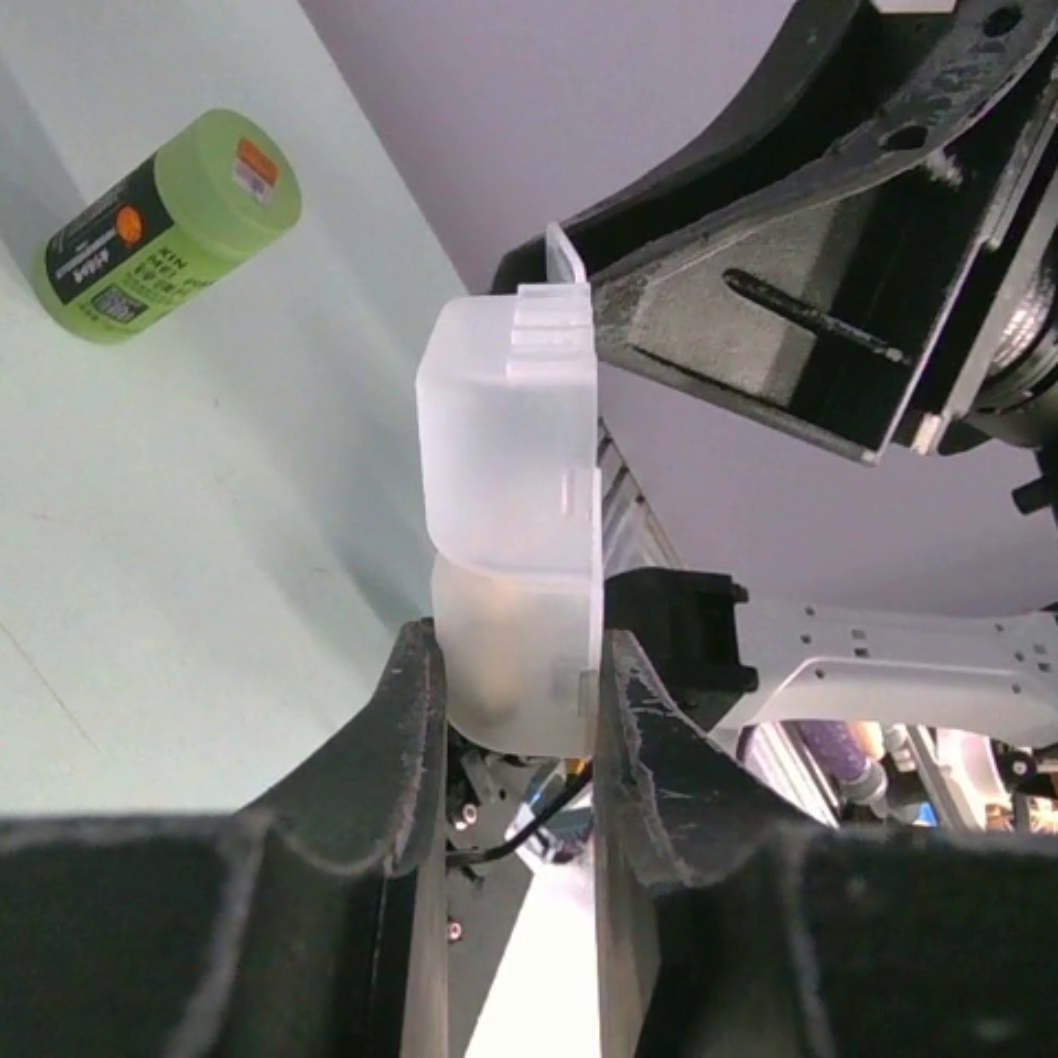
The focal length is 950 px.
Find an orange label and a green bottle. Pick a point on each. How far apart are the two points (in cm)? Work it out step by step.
Orange label: at (252, 155), depth ≈ 35.5 cm
Green bottle: at (201, 208), depth ≈ 34.0 cm
Gap across the image ≈ 2.9 cm
Depth gap = 35.5 − 34.0 = 1.5 cm
Distance = √(gap across the image² + depth gap²) = √(2.9² + 1.5²) = 3.3 cm
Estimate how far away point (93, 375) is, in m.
0.394
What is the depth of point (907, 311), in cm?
20.3
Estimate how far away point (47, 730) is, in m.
0.332
